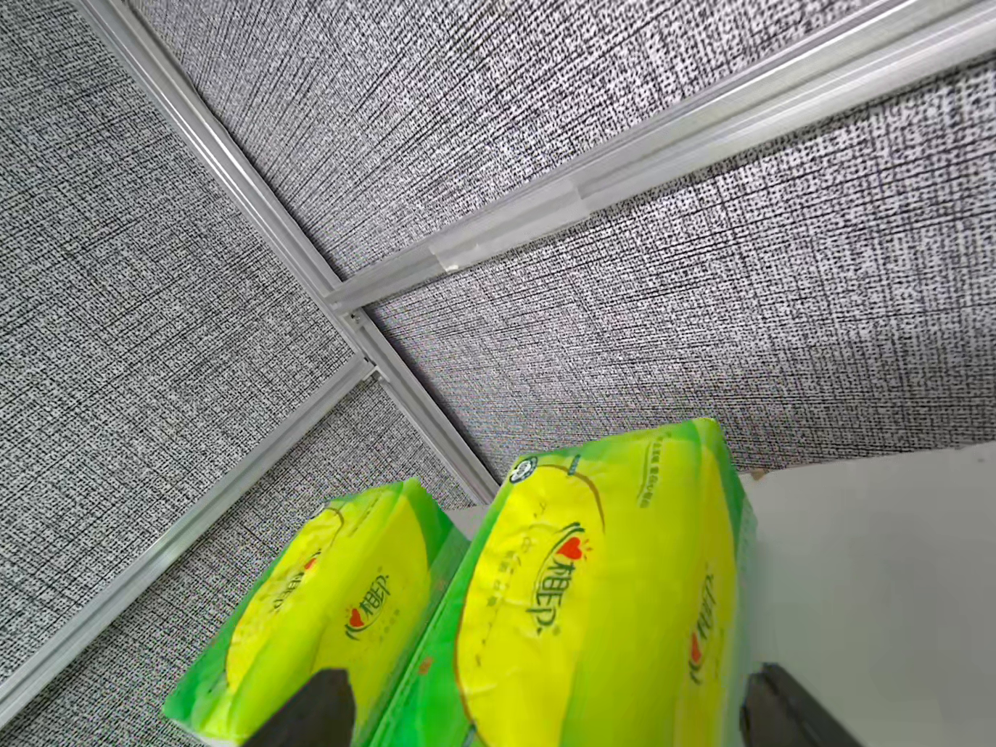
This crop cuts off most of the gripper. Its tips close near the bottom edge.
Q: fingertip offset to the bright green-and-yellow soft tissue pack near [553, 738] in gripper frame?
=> right: 0.0 inches, then down: 1.3 inches, then forward: 0.5 inches
